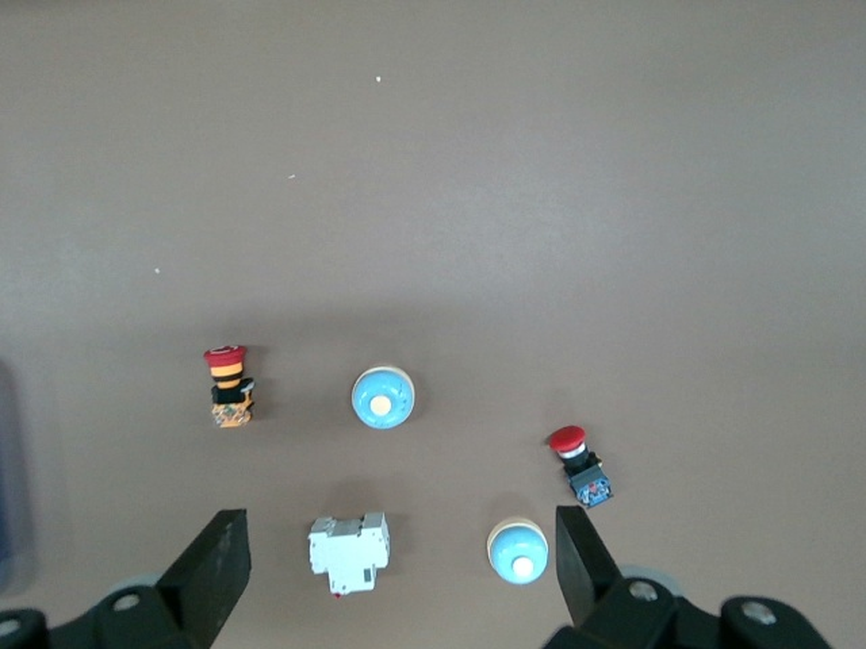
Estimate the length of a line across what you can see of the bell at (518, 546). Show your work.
True size: about 6.5 cm
Edge pixels: (518, 518), (518, 584)
Size in the image = 584 - 518 = 66 px
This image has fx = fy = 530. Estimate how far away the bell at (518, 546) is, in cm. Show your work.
Depth = focal length * true size / size in the image = 530 * 6.5 / 66 = 52.2 cm
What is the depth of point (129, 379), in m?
0.54
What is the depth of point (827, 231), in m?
0.54
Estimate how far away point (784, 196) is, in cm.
53.1
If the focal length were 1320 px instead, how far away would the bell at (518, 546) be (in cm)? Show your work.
Depth = focal length * true size / size in the image = 1320 * 6.5 / 66 = 130.0 cm
